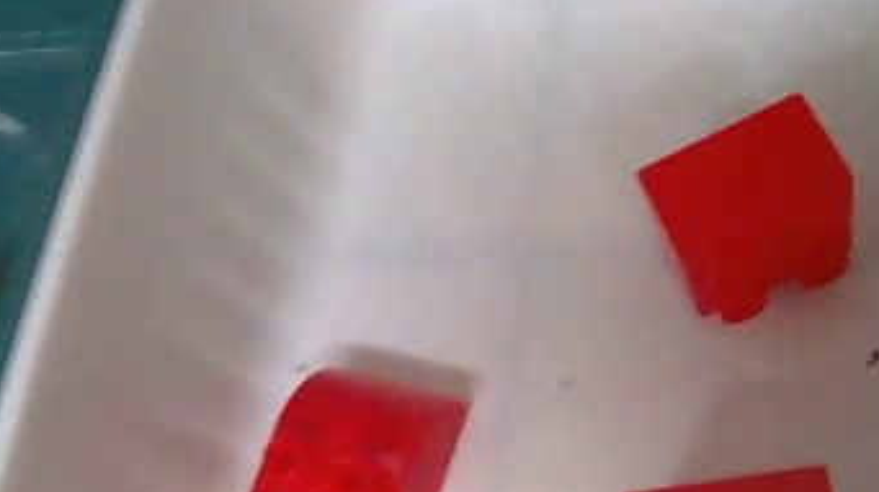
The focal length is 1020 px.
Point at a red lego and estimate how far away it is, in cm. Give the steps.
Position in the image: (753, 202)
Edges: (676, 249), (850, 171)
Apparent span = √((850 − 676)² + (249 − 171)²) = 191 px
True span ≈ 3.1 cm
Depth = focal length × true span / apparent span = 1020 × 3.1 / 191 = 16.6 cm
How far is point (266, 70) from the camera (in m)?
0.23
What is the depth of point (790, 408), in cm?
19.0
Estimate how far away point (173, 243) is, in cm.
20.6
